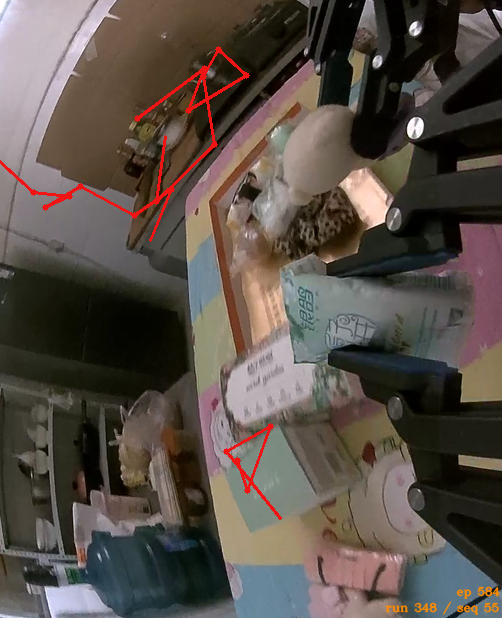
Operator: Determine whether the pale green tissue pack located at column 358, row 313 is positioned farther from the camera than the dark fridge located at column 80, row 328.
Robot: no
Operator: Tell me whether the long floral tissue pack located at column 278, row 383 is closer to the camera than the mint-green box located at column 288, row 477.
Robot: no
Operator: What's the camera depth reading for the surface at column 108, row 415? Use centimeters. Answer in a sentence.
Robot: In camera coordinates, the surface at column 108, row 415 has a depth of 177.8 centimeters.
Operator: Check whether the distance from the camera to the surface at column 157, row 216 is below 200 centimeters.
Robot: yes
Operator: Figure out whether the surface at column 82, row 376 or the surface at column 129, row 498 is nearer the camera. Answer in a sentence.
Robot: Between the surface at column 129, row 498 and the surface at column 82, row 376, the one more in the foreground is the surface at column 129, row 498.
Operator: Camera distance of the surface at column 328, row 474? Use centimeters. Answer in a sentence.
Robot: Along the camera's viewing axis, the surface at column 328, row 474 is 19.8 centimeters out.
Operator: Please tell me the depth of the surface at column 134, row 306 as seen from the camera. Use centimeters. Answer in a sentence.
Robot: In this image, the depth of the surface at column 134, row 306 is roughly 207.0 centimeters.
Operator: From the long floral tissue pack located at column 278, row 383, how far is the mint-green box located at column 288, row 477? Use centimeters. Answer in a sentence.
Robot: distance from the long floral tissue pack located at column 278, row 383 to the mint-green box located at column 288, row 477 is roughly 7.7 centimeters
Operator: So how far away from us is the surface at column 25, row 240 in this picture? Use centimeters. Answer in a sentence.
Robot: The depth of the surface at column 25, row 240 is 158.8 centimeters.
